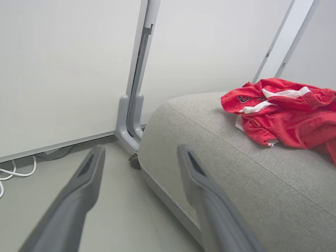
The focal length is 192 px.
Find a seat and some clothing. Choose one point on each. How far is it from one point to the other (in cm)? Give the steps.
Seat: at (290, 205), depth ≈ 31.5 cm
Clothing: at (294, 122), depth ≈ 37.7 cm
Offset in the image plane ≈ 15.2 cm
Depth offset = 37.7 − 31.5 = 6.2 cm
Distance = √(offset in the image plane² + depth offset²) = √(15.2² + 6.2²) = 16.4 cm
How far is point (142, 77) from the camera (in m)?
0.768
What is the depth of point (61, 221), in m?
0.063
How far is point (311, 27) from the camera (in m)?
1.127
